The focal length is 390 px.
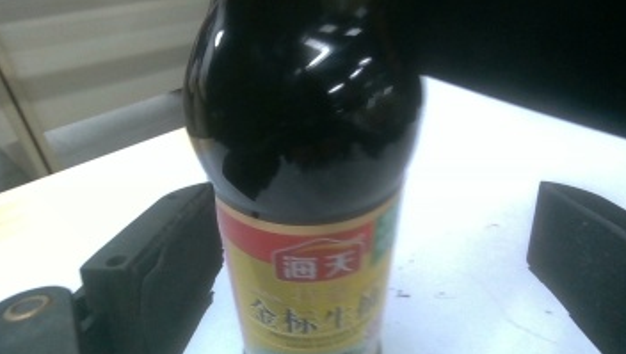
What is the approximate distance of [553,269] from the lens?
0.088 meters

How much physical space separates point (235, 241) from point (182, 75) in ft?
5.423

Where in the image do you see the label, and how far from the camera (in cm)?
(315, 306), 12.0 cm

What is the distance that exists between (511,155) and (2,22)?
1.359m

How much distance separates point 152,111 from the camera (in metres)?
1.960

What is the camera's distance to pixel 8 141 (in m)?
1.243

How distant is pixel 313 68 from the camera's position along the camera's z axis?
84mm

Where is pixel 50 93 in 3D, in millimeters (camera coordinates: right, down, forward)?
(-834, -267, 1276)

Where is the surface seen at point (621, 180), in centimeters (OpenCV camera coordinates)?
(28.4, 0.3, 33.6)

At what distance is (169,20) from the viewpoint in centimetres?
147.7

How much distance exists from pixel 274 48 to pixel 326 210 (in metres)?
0.040

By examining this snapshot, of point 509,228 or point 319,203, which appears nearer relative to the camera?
point 319,203

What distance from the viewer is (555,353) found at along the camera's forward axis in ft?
0.670

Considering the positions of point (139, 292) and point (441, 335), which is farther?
point (441, 335)

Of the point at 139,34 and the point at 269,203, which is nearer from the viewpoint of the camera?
the point at 269,203

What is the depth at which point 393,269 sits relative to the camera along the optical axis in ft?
0.841

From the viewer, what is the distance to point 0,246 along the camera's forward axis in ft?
0.926

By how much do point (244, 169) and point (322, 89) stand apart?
2.7 centimetres
